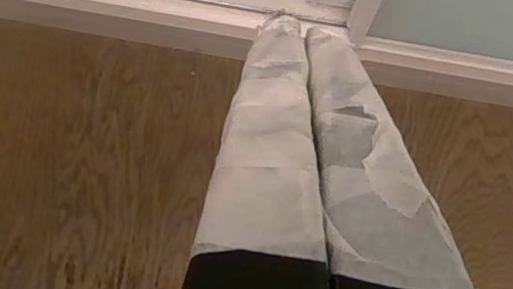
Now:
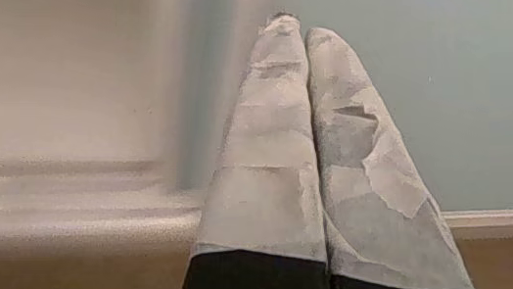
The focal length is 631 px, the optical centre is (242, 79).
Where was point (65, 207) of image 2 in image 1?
out of view
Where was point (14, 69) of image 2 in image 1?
out of view
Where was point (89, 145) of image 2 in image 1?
out of view
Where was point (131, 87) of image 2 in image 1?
out of view
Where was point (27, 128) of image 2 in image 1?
out of view
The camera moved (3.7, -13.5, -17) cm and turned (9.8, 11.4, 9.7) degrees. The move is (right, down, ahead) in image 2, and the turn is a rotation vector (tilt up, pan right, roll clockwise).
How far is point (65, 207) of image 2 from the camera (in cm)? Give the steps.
Same point in image 1: out of view, so can't triangulate
Depth: about 89.1 cm
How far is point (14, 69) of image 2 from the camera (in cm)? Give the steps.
Same point in image 1: out of view, so can't triangulate
Depth: about 100.1 cm
